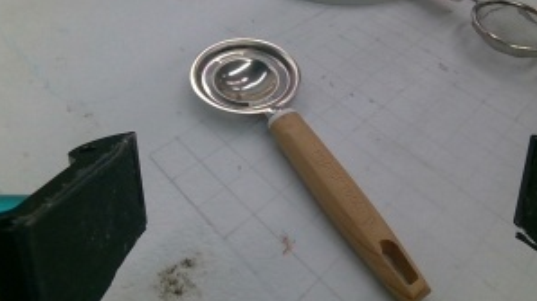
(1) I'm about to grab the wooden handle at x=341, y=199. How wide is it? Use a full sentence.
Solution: The width across the wooden handle at x=341, y=199 works out to 2.0 centimetres.
